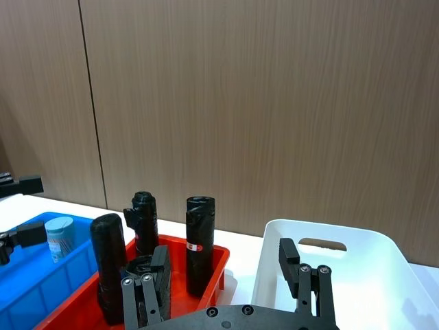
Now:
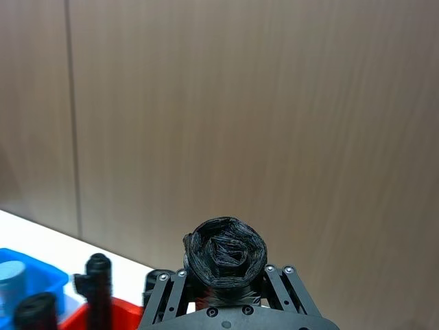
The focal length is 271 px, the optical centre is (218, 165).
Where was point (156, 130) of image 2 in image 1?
[171, 93]
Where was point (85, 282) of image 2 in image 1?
[134, 214]
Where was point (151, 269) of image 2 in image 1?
[177, 223]
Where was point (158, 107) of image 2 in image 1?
[171, 71]
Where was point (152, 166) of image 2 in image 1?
[170, 126]
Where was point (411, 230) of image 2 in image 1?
[399, 142]
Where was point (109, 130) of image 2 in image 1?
[127, 101]
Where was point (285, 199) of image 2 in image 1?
[291, 135]
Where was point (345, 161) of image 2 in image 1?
[338, 91]
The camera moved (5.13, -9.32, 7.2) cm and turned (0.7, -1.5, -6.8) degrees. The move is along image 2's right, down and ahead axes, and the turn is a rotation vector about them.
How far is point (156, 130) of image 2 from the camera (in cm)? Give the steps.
Same point in image 1: (171, 93)
Lens distortion: small
With the camera's turn undone = (171, 93) rotated by (-0.7, 1.5, 6.8) degrees = (187, 92)
Parallax in y = 92 - 130 = -38 px
Pixels from centre = 92 - 165 = -73 px
Depth = (focal length × move down - pixels from centre × move ahead) / parallax = (271 × (-9.32) - (-73) × 7.2) / (-38) = (-2525.72 - (-525.6)) / (-38) = -2000.12 / (-38) = 52.6 cm
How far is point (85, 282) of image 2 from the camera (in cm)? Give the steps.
Same point in image 1: (134, 214)
Lens distortion: small
With the camera's turn undone = (134, 214) rotated by (-0.7, 1.5, 6.8) degrees = (136, 207)
Parallax in y = 207 - 282 = -75 px
Pixels from centre = 207 - 165 = 42 px
Depth = (focal length × move down - pixels from centre × move ahead) / parallax = (271 × (-9.32) - 42 × 7.2) / (-75) = (-2525.72 - 302.4) / (-75) = -2828.12 / (-75) = 37.7 cm
